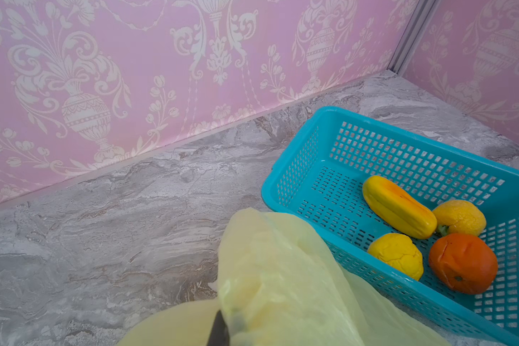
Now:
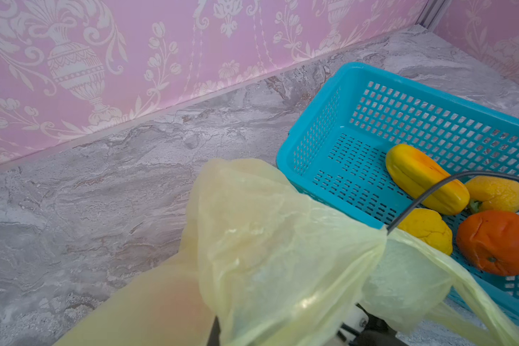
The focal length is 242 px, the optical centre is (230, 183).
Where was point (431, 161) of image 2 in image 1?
[401, 190]
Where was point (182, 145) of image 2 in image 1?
[178, 179]
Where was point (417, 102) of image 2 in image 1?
[385, 139]
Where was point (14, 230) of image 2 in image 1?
[21, 261]
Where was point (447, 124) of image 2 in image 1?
[412, 158]
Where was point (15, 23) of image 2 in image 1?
[37, 80]
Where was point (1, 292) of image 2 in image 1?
[5, 321]
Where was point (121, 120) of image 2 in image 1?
[123, 157]
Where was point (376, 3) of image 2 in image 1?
[349, 53]
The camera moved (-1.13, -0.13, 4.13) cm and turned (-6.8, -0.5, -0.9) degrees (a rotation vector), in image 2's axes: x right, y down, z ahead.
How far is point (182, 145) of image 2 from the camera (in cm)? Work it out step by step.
Match in image 1: (178, 179)
Lens distortion: small
Without the rotation = (178, 179) rotated by (6.8, 0.5, 0.9) degrees = (180, 149)
Shift in y = 149 - 145 = 4 px, too small to triangulate
Depth by eye: about 46.6 cm
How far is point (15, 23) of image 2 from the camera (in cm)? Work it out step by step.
Match in image 1: (37, 80)
Lens distortion: small, but non-square pixels can throw off triangulation
Depth by eye: about 33.7 cm
